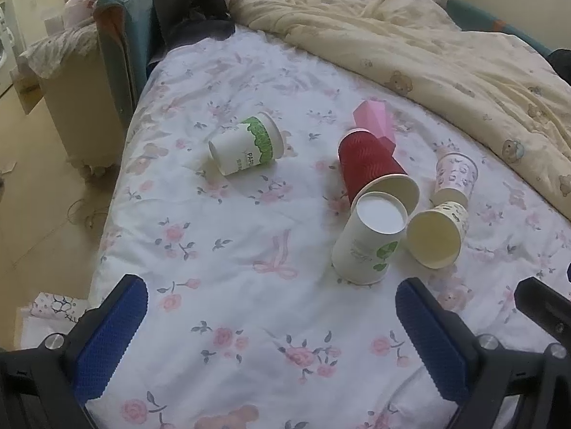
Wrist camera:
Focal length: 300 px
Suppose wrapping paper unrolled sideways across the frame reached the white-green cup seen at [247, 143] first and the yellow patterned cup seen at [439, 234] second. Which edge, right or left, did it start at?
left

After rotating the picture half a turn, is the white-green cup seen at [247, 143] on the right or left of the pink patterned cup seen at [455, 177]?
right

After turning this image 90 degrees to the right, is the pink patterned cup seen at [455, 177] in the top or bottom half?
bottom

